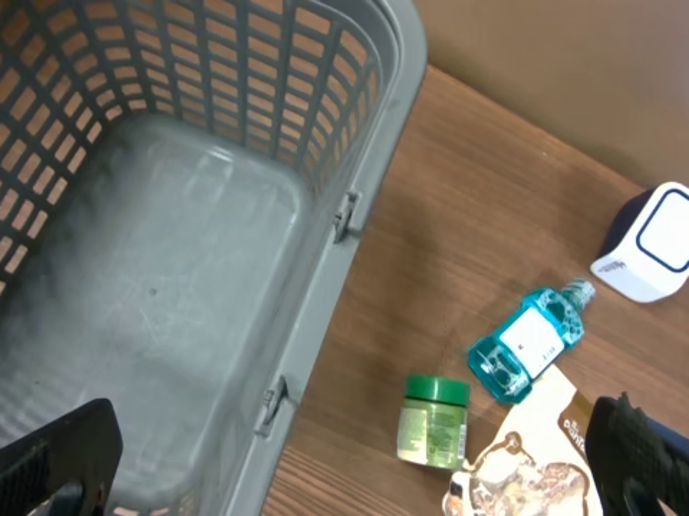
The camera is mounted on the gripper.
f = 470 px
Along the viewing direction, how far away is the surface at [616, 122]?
56.9cm
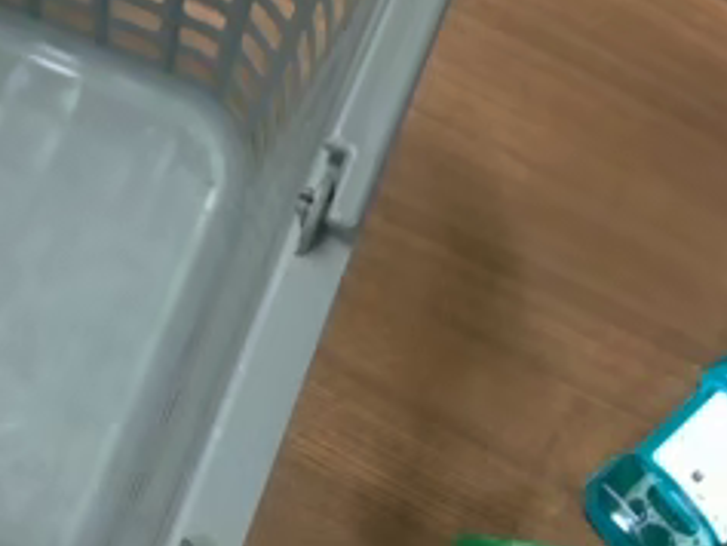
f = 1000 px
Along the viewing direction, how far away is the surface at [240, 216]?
51.1cm
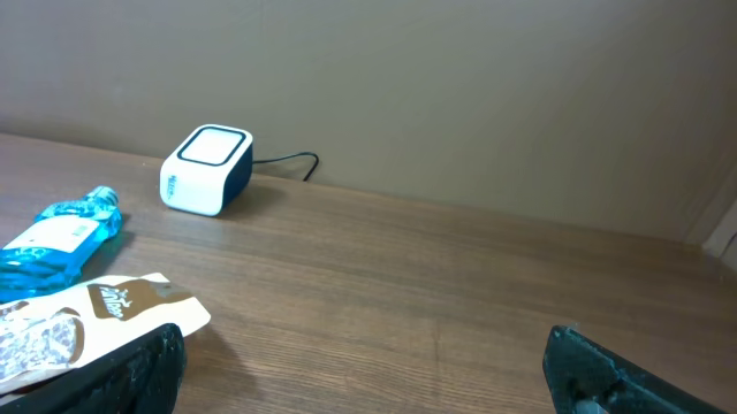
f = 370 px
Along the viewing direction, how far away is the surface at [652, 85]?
53.1cm
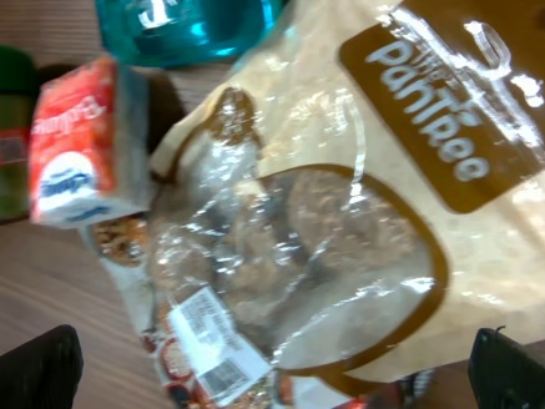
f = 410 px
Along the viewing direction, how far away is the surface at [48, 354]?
8.3cm
